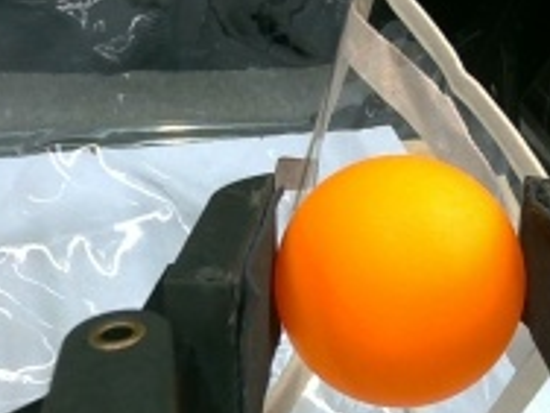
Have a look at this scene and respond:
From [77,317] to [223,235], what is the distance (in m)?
0.301

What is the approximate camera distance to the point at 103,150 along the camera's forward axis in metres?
0.438

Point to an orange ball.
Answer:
(402, 279)

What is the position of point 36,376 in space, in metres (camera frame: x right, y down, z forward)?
(-0.120, 0.086, 0.340)

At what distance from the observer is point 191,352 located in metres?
0.076

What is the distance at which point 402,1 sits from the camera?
261 millimetres

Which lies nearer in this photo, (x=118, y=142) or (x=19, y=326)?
(x=19, y=326)

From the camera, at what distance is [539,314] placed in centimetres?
9.0

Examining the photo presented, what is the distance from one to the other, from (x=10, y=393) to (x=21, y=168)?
0.148m

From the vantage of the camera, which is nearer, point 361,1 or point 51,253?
point 361,1

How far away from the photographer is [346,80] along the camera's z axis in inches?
14.08

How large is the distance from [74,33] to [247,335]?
29.4 centimetres

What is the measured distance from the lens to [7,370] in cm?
34.0

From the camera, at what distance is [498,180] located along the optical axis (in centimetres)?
25.1

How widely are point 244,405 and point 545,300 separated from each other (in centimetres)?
4.5

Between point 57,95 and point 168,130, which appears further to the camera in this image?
point 168,130

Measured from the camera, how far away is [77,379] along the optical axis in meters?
0.064

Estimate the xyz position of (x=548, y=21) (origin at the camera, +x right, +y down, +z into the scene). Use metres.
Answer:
(0.601, -0.405, 1.324)
